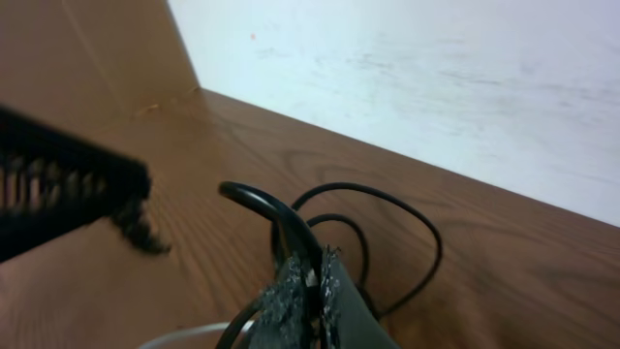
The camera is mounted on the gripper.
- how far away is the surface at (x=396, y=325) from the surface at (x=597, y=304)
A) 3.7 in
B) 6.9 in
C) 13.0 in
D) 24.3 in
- B) 6.9 in
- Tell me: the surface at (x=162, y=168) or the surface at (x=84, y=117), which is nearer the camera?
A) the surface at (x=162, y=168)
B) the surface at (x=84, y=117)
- A) the surface at (x=162, y=168)
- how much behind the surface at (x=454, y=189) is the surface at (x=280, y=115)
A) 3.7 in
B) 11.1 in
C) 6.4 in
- B) 11.1 in
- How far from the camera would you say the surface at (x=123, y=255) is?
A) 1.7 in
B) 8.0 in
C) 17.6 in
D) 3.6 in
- C) 17.6 in
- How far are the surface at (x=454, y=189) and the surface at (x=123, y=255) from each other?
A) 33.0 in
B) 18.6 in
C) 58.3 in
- B) 18.6 in
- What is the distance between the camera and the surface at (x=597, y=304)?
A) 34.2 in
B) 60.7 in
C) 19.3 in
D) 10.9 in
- D) 10.9 in
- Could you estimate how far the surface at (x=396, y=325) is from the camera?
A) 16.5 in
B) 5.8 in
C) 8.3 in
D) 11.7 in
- D) 11.7 in
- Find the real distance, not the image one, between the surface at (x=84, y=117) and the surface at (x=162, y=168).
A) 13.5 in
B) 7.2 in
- A) 13.5 in
